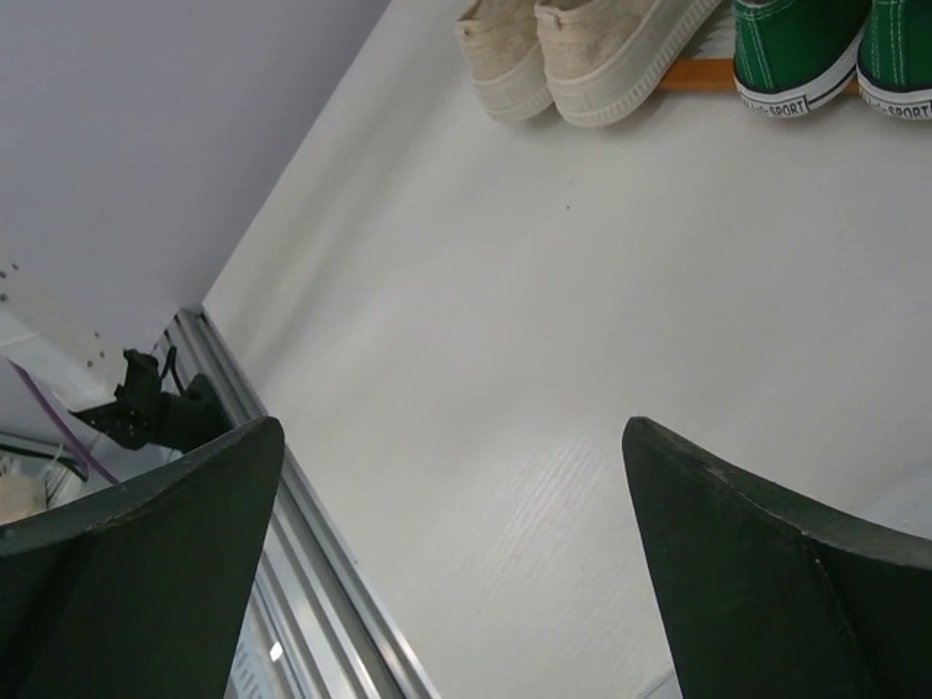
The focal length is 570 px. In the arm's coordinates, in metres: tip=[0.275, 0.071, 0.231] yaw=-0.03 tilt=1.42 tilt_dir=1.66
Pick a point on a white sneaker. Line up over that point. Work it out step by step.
White sneaker: pixel (609, 50)
Going straight down, the gripper lands at: (703, 552)
Error right in the picture ≈ 0.025 m, after correcting for the viewing angle (in raw pixels, the point is left of the landing spot)
Error up in the picture ≈ 0.312 m
Picture right, in the arm's axes = (cos(yaw), sin(yaw)) = (cos(-0.03), sin(-0.03)) = (1.000, -0.030)
Picture up, in the arm's axes = (-sin(yaw), cos(yaw)) = (0.030, 1.000)
Move = error right × picture right + error up × picture up = 0.025 × (1.000, -0.030) + 0.312 × (0.030, 1.000) = (0.034, 0.311) m
Target = tip + move = (0.275, 0.071) + (0.034, 0.311) = (0.309, 0.382) m
Length of the move = √(0.034² + 0.311²) = 0.313 m
Lined up before moving (within 0.02 m)? 0.313 ≥ 0.02, so no
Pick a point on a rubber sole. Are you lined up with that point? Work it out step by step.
Rubber sole: pixel (794, 102)
Going straight down, the gripper lands at: (703, 552)
Error right in the picture ≈ 0.111 m
Error up in the picture ≈ 0.227 m
Picture right, in the arm's axes = (cos(yaw), sin(yaw)) = (cos(-0.03), sin(-0.03)) = (1.000, -0.030)
Picture up, in the arm's axes = (-sin(yaw), cos(yaw)) = (0.030, 1.000)
Move = error right × picture right + error up × picture up = 0.111 × (1.000, -0.030) + 0.227 × (0.030, 1.000) = (0.118, 0.224) m
Target = tip + move = (0.275, 0.071) + (0.118, 0.224) = (0.393, 0.295) m
Length of the move = √(0.118² + 0.224²) = 0.253 m
Lined up (within 0.02 m)? 0.253 ≥ 0.02, so no
